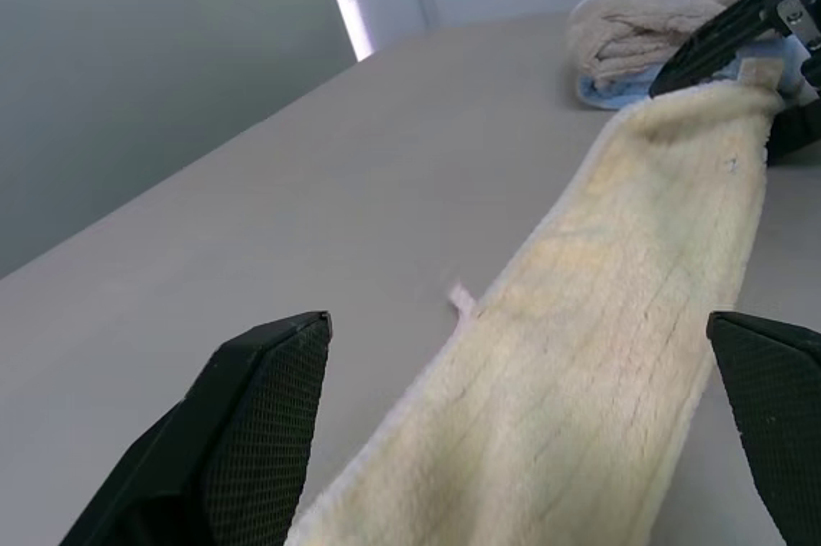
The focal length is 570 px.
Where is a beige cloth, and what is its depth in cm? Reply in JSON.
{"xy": [499, 502], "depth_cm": 18.1}
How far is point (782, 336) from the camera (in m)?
0.083
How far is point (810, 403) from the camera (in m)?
0.074
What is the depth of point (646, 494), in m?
0.180
